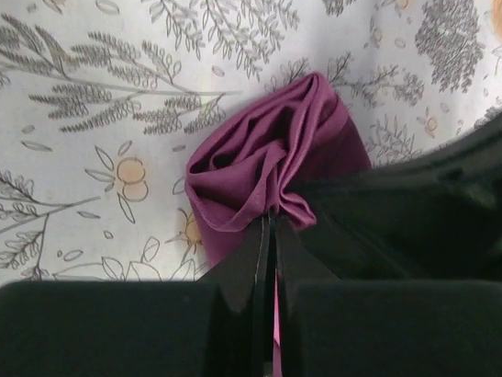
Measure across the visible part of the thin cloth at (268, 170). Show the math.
Actual span ≈ 8.1 cm
Endpoints: (192, 208), (355, 127)
Span in pixels = √((355 - 192)² + (208 - 127)²) = 182 px
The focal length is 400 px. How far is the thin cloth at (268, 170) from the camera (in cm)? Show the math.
Depth = focal length × actual span / span in pixels = 400 × 8.1 / 182 = 17.8 cm
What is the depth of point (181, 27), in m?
0.16
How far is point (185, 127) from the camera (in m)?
0.16
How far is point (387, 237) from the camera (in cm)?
14.6
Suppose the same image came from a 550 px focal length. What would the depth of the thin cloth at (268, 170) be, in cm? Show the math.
Depth = focal length × actual span / span in pixels = 550 × 8.1 / 182 = 24.5 cm
